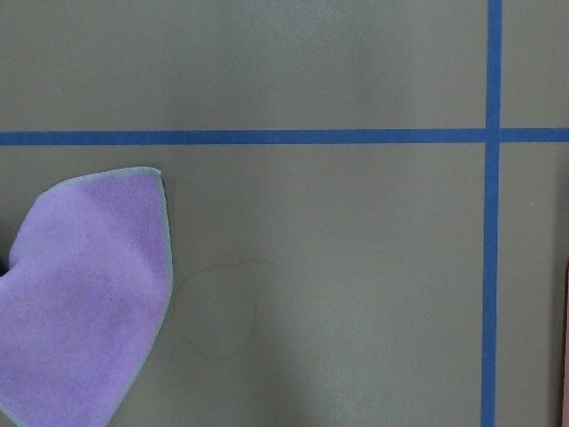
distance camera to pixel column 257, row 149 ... 357 millimeters
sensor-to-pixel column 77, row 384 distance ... 353 millimeters
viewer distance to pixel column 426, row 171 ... 353 millimeters
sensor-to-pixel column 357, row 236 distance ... 356 millimeters
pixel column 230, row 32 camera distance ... 355 millimeters
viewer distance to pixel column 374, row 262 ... 357 millimeters
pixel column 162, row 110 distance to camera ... 359 millimeters
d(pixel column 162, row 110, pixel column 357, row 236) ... 168 millimeters
